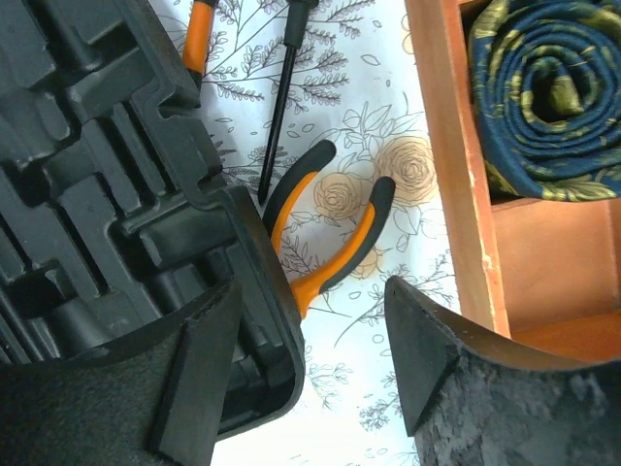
If the image were wrongly displayed as its mirror image, which way would one look from the longer orange-handled screwdriver at x=197, y=52 to find the orange-handled pliers at x=324, y=277, right or left? left
In a pixel editor, which arrow, left or right, would you hold to drag a marker placed on the orange-handled pliers at x=324, y=277 over to the longer orange-handled screwdriver at x=197, y=52? left
